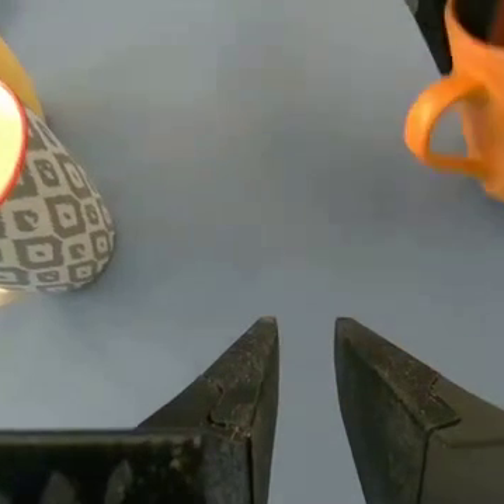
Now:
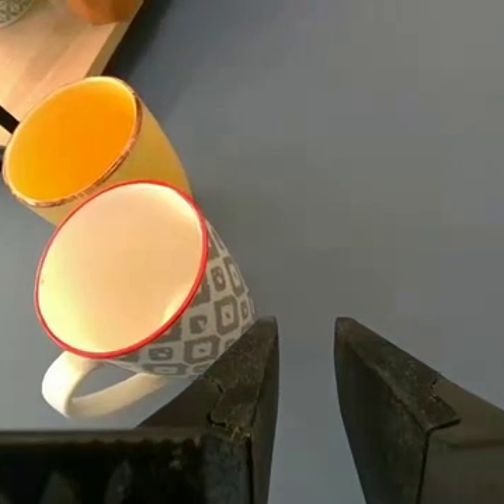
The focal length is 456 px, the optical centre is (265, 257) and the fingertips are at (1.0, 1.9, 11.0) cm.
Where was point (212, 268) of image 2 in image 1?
[36, 160]
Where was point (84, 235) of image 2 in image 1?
out of view
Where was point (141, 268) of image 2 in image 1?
out of view
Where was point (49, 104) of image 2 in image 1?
out of view
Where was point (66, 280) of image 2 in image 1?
out of view
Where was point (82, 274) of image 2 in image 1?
out of view
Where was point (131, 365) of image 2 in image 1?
out of view
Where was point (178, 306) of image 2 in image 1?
out of view
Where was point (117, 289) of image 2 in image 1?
out of view
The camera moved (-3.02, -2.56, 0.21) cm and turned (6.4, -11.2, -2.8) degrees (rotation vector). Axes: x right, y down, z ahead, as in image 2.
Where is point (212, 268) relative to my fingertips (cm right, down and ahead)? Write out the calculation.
In image 1: (36, 160)
Lens distortion: small
Corrected for the turn = (36, 160) rotated by (-6.4, 11.2, 2.8) degrees = (145, 209)
Disparity in x = 145 - 212 = -67 px
Pixels from centre = 145 - 265 = -120 px
Depth = (focal length * move right - pixels from centre * move ahead) / disparity = (456 * (-3.02) - (-120) * 0.21) / (-67) = (-1377.12 - (-25.2)) / (-67) = -1351.92 / (-67) = 20.2 cm
Right of the camera = (x - centre x) * depth / focal length = (212 - 265) * 20.2 / 456 = -2.3 cm
Down from the camera = (y - centre y) * depth / focal length = (268 - 257) * 20.2 / 456 = 0.5 cm
From the fingertips = (right, down, depth) - fingertips = (-2.3, 0.5, 20.2) - (1.0, 1.9, 11.0) = (-3.3, -1.4, 9.2) cm
Between the fingers? no
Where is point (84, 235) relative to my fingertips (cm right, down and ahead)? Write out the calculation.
In image 1: out of view, so can't triangulate
Depth by eye ~ 21.6 cm
Right of the camera = (x - centre x) * depth / focal length = (84 - 265) * 21.6 / 456 = -8.6 cm
Down from the camera = (y - centre y) * depth / focal length = (235 - 257) * 21.6 / 456 = -1.0 cm
From the fingertips = (right, down, depth) - fingertips = (-8.6, -1.0, 21.6) - (1.0, 1.9, 11.0) = (-9.6, -2.9, 10.6) cm
Between the fingers? no
